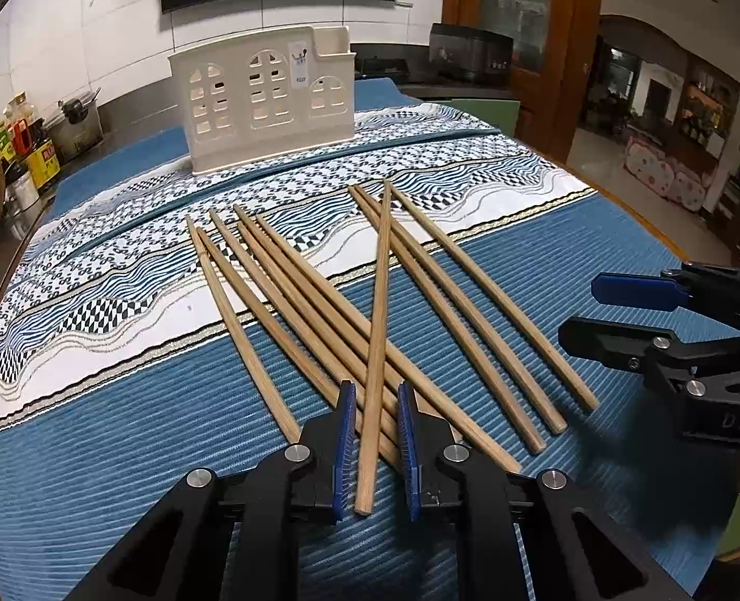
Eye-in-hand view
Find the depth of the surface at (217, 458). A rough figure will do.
5 in
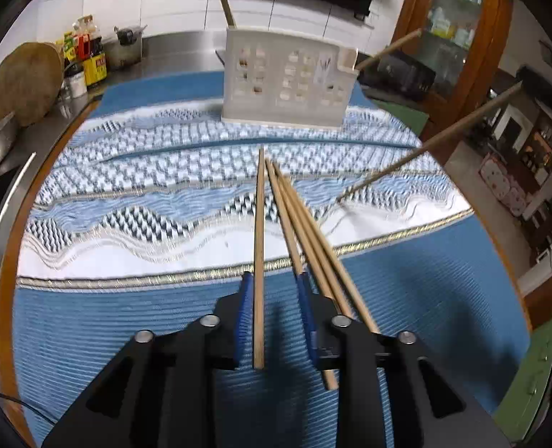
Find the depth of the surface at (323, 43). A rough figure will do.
8 in
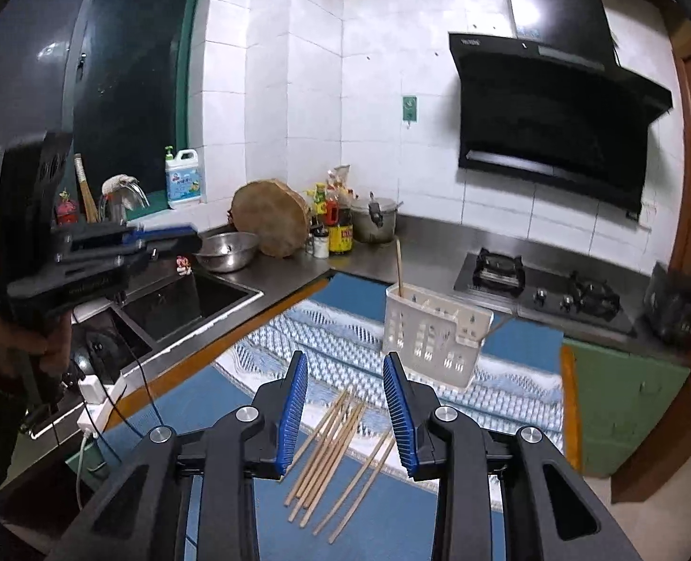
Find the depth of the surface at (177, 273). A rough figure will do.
38 in
